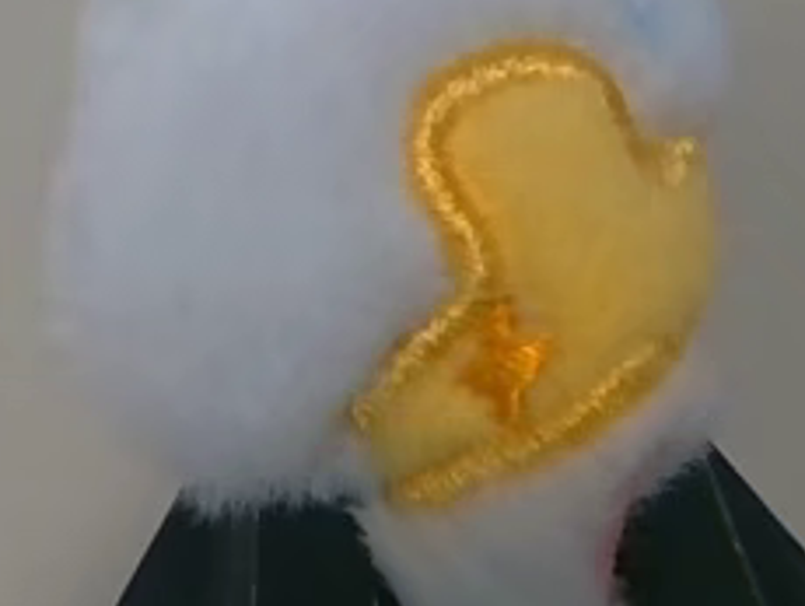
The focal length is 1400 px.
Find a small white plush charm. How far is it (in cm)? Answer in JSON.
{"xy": [379, 232], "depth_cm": 6.7}
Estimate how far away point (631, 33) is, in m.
0.074
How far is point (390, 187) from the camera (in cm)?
6.7
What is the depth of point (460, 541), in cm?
6.7
